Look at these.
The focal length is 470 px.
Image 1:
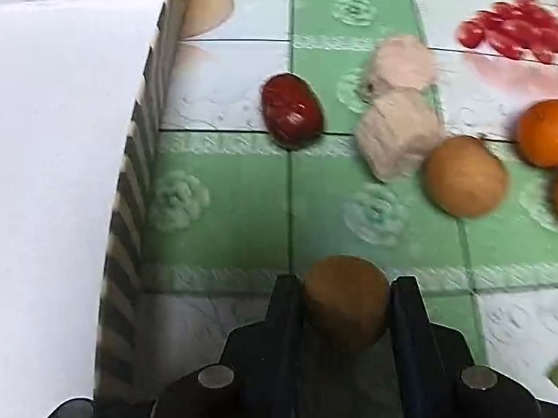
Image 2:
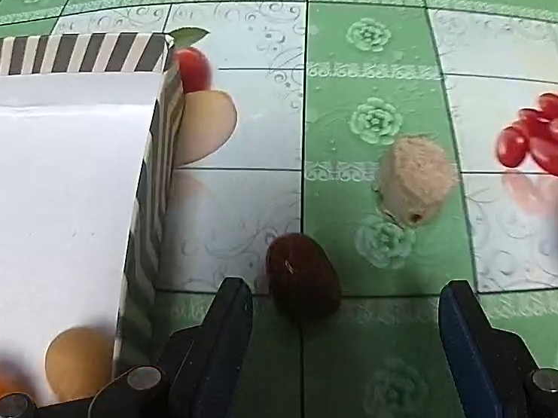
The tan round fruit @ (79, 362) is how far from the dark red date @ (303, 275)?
7.0 centimeters.
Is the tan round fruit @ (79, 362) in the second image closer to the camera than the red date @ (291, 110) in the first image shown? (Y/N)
Y.
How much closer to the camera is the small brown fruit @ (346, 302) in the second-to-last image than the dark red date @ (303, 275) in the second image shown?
2.2 centimeters.
